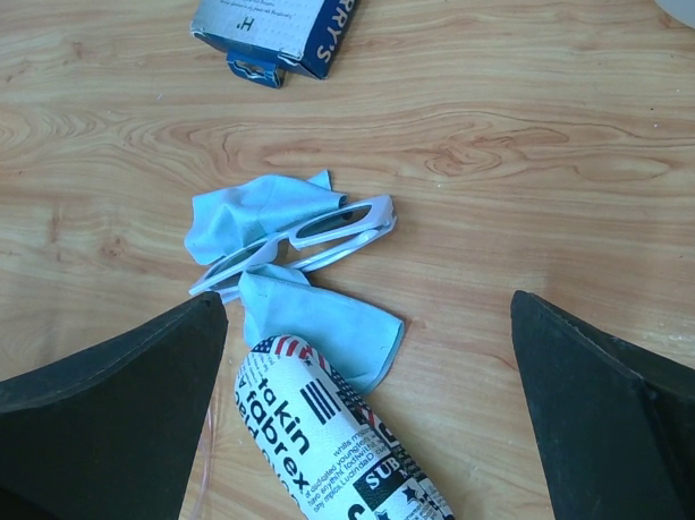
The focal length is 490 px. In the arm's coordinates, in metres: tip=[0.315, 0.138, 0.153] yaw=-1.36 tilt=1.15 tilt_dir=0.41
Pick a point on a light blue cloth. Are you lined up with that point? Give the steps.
Light blue cloth: at (354, 332)
Where the gripper would land, going straight down: (464, 328)
Offset right in the picture ≈ -0.066 m
Offset up in the picture ≈ 0.000 m
Picture right, in the arm's axes = (cos(yaw), sin(yaw)) = (cos(-1.36), sin(-1.36)) = (0.209, -0.978)
Picture up, in the arm's axes = (-sin(yaw), cos(yaw)) = (0.978, 0.209)
Move = offset right · picture right + offset up · picture up = -0.066 · (0.209, -0.978) + 0.000 · (0.978, 0.209) = (-0.014, 0.065) m
Target = tip + move = (0.315, 0.138) + (-0.014, 0.065) = (0.301, 0.203) m
Distance to move = √((-0.014)² + 0.065²) = 0.066 m
Lined up (within 0.02 m)? 0.066 ≥ 0.02, so no
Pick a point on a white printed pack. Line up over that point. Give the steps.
White printed pack: at (350, 475)
Where the gripper would land, going straight down: (464, 328)
Offset right in the picture ≈ -0.053 m
Offset up in the picture ≈ -0.074 m
Picture right, in the arm's axes = (cos(yaw), sin(yaw)) = (cos(-1.36), sin(-1.36)) = (0.209, -0.978)
Picture up, in the arm's axes = (-sin(yaw), cos(yaw)) = (0.978, 0.209)
Move = offset right · picture right + offset up · picture up = -0.053 · (0.209, -0.978) + (-0.074) · (0.978, 0.209) = (-0.083, 0.036) m
Target = tip + move = (0.315, 0.138) + (-0.083, 0.036) = (0.232, 0.174) m
Distance to move = √((-0.083)² + 0.036²) = 0.090 m
Lined up to begin with (within 0.02 m)? 0.090 ≥ 0.02, so no
